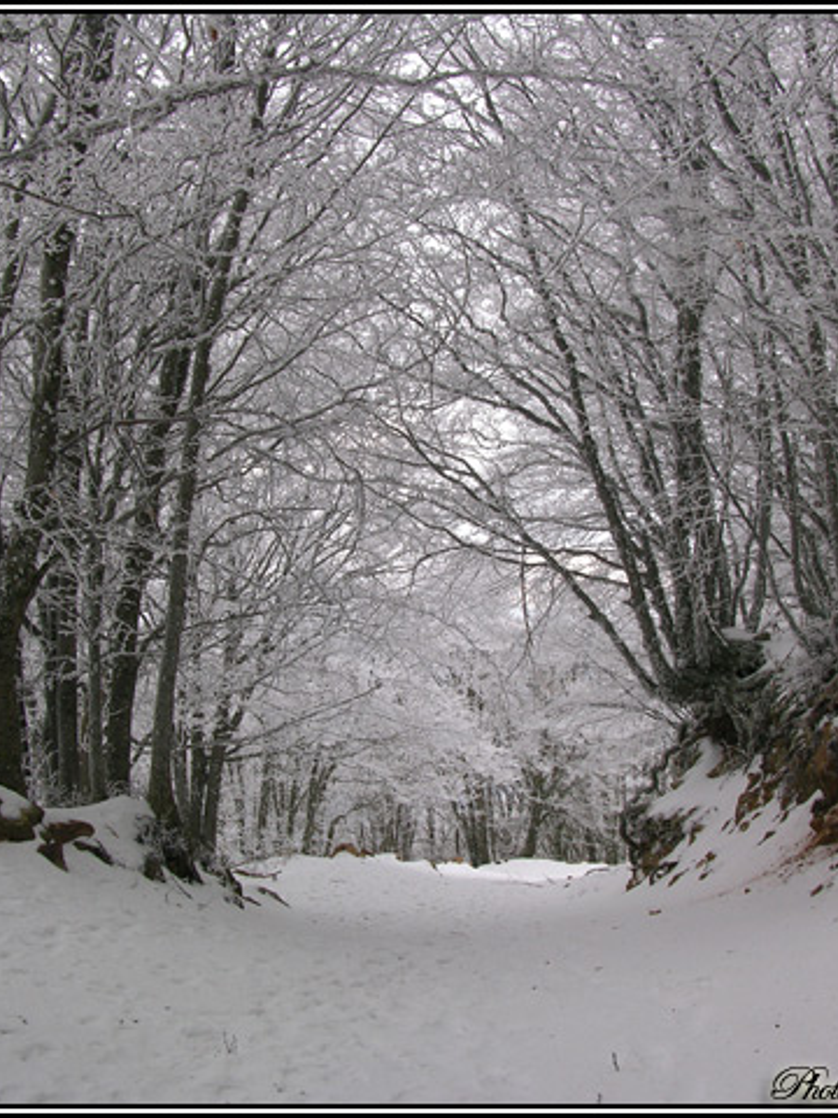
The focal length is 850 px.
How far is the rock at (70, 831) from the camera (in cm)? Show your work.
Edge pixels: (39, 835), (94, 828)
Actual size ≈ 40.6 cm
Apparent size = √((94 - 39)² + (835 - 828)²) = 55 px
Distance = focal length × actual size / apparent size = 850 × 40.6 / 55 = 627.5 cm
